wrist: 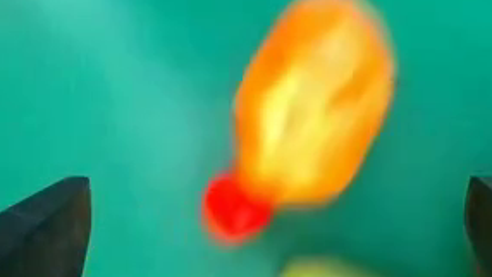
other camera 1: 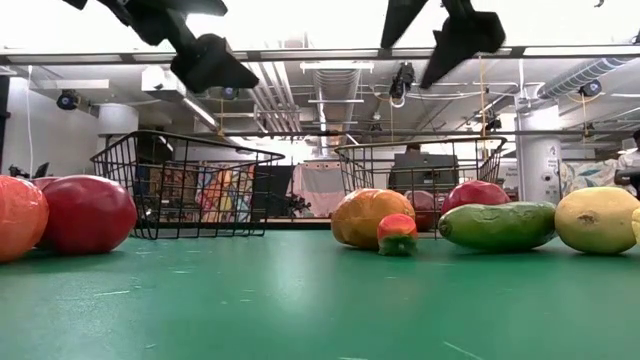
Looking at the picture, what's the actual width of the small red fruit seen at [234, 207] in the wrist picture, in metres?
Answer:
roughly 0.030 meters
